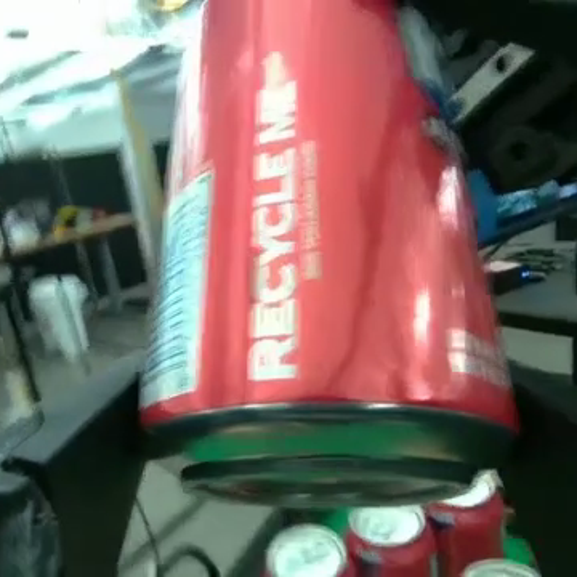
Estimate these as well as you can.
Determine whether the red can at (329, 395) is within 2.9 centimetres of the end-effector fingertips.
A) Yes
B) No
B)
